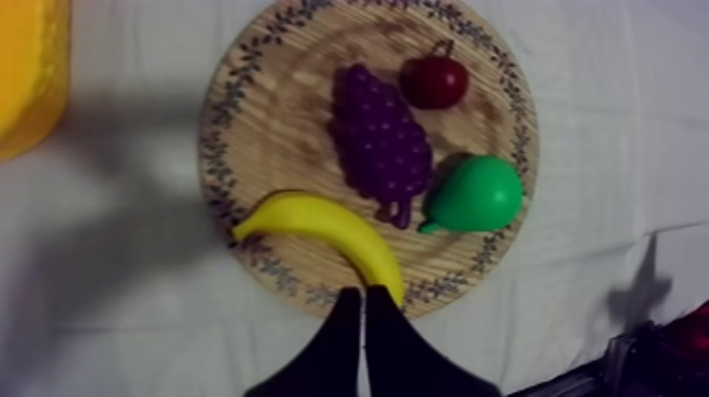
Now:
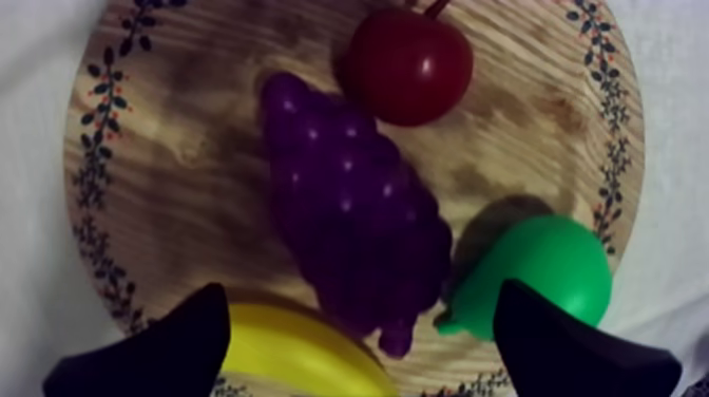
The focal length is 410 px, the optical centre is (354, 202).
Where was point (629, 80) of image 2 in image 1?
[525, 93]
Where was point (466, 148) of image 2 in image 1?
[437, 123]
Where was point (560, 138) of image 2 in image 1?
[486, 123]
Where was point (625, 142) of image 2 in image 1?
[525, 127]
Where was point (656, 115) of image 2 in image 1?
[546, 118]
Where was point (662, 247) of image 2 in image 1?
[561, 205]
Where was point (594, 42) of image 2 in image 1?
[505, 73]
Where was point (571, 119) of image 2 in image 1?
[493, 112]
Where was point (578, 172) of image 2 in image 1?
[498, 142]
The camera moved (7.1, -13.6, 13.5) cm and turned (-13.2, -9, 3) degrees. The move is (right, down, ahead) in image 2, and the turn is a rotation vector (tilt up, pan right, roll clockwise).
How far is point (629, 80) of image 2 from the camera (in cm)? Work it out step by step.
In image 1: (525, 93)
Lens distortion: too large to triangulate
Depth by eye ≈ 18.3 cm
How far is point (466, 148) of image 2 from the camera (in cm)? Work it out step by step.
In image 1: (437, 123)
Lens distortion: small
Without the rotation = (437, 123) rotated by (13.2, 9, -3) degrees = (509, 5)
Disparity in y = 5 − 148 = -143 px
Pixels from centre = 5 − 202 = -197 px
Depth = (focal length × move down − pixels from centre × move ahead) / disparity = (410 × (-13.6) − (-197) × 13.5) / (-143) = (-5576 − (-2659.5)) / (-143) = -2916.5 / (-143) = 20.4 cm
